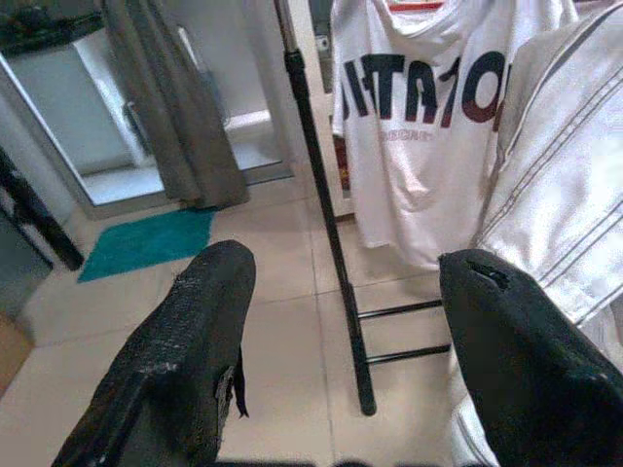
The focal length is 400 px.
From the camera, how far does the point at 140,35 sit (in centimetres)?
114.3

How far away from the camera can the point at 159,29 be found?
44.39 inches

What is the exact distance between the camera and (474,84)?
21.51 inches

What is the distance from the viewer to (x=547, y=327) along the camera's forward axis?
64 millimetres

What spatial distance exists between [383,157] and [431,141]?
0.103 m

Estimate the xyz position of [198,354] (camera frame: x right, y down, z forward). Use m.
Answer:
(-0.018, 0.019, 0.062)

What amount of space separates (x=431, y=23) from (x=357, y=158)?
11.07 inches

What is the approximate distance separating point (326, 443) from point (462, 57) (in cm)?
75.6

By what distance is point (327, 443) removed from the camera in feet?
2.706

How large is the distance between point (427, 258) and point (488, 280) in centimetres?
74.4

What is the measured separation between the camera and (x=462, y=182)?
651 mm

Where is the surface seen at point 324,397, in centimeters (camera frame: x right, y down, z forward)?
(2.4, 37.4, 90.0)

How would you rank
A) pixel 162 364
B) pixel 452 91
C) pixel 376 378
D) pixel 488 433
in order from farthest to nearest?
pixel 376 378, pixel 452 91, pixel 488 433, pixel 162 364

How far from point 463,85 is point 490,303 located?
1.838 feet

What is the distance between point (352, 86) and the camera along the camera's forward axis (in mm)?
687

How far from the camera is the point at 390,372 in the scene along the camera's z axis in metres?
0.912

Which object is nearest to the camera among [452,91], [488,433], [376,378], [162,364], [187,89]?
[162,364]

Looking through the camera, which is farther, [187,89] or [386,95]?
[187,89]

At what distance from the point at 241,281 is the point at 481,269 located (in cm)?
5.1

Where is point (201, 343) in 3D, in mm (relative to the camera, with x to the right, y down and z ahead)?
(-18, 18, 64)

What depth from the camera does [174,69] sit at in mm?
1191

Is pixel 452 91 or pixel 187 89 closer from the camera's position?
pixel 452 91

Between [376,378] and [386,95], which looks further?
[376,378]
